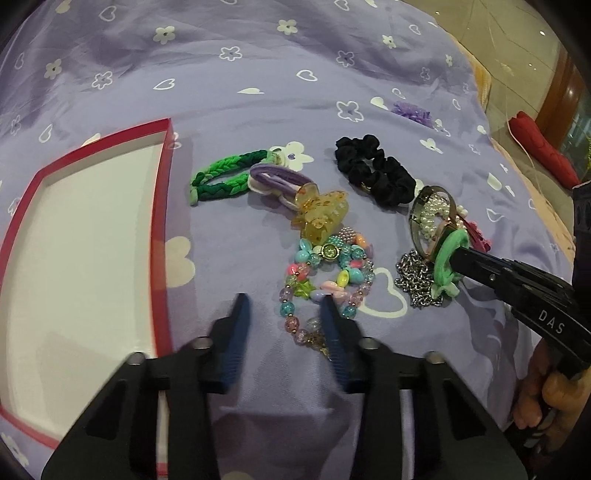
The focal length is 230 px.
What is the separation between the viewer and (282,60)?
332mm

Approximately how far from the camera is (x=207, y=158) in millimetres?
199

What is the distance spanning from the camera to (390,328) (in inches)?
4.88

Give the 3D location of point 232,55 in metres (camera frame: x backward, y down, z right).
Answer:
(-0.306, -0.345, -0.098)

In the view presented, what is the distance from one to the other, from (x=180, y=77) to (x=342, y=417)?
44.2 cm

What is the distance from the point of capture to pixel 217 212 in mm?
164

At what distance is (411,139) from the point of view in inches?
10.90

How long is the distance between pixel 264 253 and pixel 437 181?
0.758ft

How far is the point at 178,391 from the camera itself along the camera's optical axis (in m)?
0.051

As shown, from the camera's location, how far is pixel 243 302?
109mm

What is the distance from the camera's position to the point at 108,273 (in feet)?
0.408

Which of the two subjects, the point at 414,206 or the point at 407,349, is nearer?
the point at 407,349

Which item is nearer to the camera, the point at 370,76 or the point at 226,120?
the point at 226,120

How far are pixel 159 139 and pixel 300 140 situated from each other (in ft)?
0.511

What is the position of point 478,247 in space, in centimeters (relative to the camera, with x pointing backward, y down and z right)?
(-17.1, 0.5, 19.7)

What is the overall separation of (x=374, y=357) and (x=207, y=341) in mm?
60

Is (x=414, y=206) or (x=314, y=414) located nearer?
(x=314, y=414)
